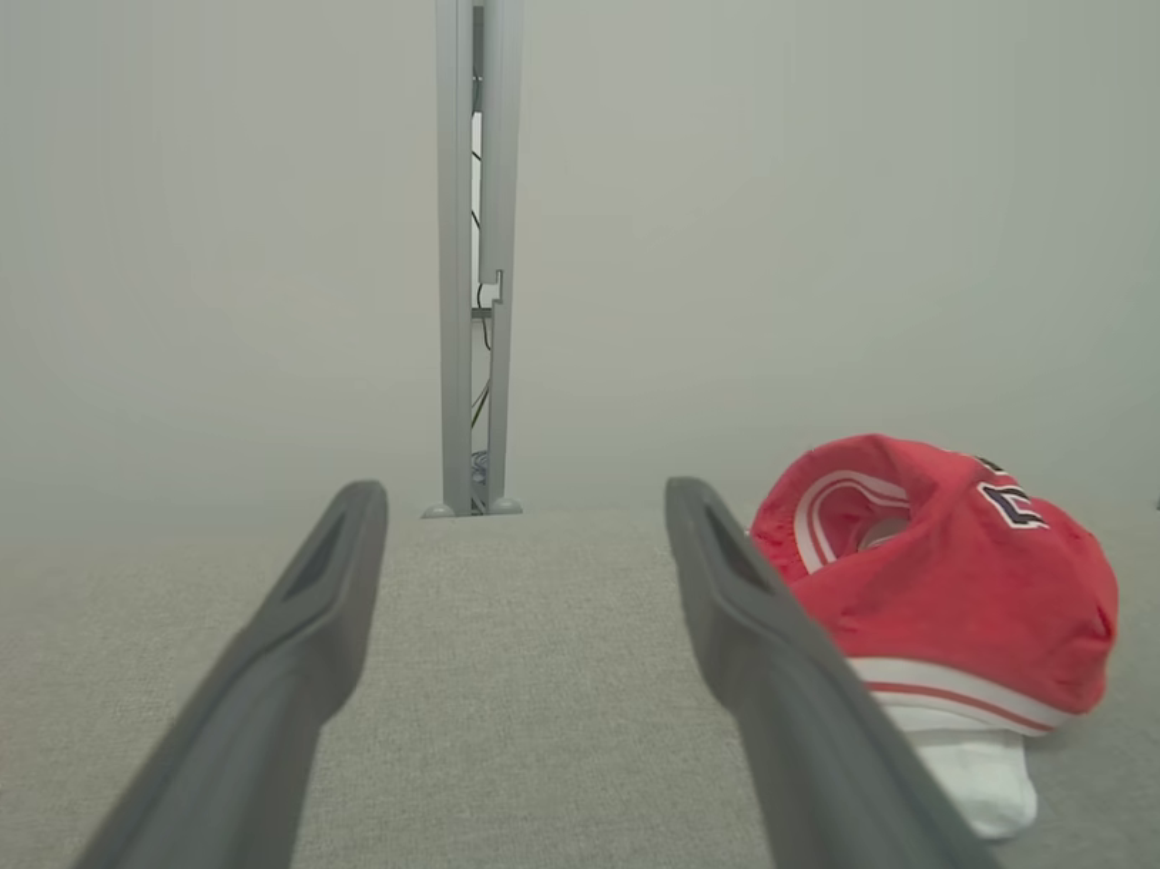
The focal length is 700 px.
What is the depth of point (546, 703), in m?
0.31
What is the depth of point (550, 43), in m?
0.64
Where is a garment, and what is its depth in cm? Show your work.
Location: (946, 573)
Opposite edges: (846, 439), (1064, 722)
Size in the image = sqrt((1064 - 846)^2 + (722 - 439)^2) = 357 px
Real size: about 14.5 cm
Distance = focal length * real size / size in the image = 700 * 14.5 / 357 = 28.4 cm
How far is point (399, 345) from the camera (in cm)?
71.2
